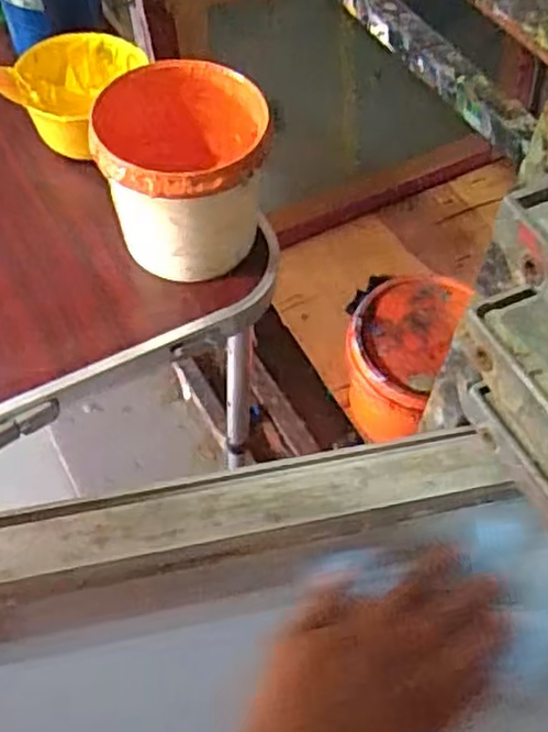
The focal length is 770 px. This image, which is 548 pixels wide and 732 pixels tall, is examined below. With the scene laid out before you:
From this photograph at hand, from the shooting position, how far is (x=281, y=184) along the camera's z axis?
4.575ft

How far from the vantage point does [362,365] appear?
1.039 m

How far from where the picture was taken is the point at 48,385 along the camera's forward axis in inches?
22.02

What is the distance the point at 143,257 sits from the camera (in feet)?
1.982

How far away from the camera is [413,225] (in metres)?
1.403

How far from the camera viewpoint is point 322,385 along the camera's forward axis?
4.104ft

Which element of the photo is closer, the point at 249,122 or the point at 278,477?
the point at 278,477

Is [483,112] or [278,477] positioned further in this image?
[483,112]

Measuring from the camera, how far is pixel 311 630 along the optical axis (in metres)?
0.409

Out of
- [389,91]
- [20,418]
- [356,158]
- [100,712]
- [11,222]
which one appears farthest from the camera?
[356,158]

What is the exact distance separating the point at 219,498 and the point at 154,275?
234 millimetres

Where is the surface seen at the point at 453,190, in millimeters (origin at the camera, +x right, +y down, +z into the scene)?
(336, -329, 1401)

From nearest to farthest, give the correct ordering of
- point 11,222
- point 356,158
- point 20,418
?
point 20,418 → point 11,222 → point 356,158

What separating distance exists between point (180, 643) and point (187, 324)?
236 mm

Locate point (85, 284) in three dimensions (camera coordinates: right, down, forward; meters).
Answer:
(-0.147, -0.065, 0.606)

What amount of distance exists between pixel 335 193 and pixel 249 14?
16.96 inches

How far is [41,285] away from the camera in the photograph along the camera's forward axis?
60.6 cm

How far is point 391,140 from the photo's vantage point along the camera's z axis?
51.85 inches

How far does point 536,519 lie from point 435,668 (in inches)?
4.43

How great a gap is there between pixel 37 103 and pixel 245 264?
219 millimetres

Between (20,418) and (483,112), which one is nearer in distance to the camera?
(20,418)

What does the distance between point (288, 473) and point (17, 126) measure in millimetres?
415

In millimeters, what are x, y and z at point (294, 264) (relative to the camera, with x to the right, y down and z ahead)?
(36, -175, 1306)
